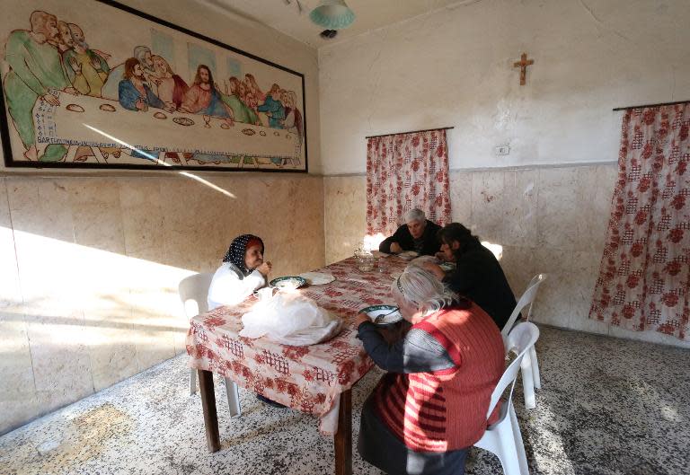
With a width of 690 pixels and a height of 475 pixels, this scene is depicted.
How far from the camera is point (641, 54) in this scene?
275cm

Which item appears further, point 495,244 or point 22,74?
point 495,244

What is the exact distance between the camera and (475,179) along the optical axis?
3525mm

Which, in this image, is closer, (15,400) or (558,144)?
(15,400)

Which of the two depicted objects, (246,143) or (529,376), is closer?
(529,376)

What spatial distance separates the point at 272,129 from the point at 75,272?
231 centimetres

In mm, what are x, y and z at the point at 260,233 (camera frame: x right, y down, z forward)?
(-926, -50, 3768)

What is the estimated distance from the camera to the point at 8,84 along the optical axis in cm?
202

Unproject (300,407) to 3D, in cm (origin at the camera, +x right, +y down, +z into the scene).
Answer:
(-17, 66, 133)

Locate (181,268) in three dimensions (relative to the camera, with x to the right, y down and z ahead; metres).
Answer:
(-1.43, 0.27, 2.99)

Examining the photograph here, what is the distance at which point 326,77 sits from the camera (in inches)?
175

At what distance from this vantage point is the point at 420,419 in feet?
4.04

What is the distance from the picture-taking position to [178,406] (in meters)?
2.24

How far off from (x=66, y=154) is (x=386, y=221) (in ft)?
9.82

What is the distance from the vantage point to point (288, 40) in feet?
13.1

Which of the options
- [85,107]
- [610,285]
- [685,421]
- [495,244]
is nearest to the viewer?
[685,421]

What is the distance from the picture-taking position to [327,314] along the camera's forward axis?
1471 mm

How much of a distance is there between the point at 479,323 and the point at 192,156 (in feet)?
9.08

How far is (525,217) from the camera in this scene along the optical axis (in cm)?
332

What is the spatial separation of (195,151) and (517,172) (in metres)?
3.01

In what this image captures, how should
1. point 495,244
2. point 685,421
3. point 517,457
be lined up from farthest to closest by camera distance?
point 495,244
point 685,421
point 517,457

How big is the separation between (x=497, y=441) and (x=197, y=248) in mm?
2704

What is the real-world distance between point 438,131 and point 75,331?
3.61 metres
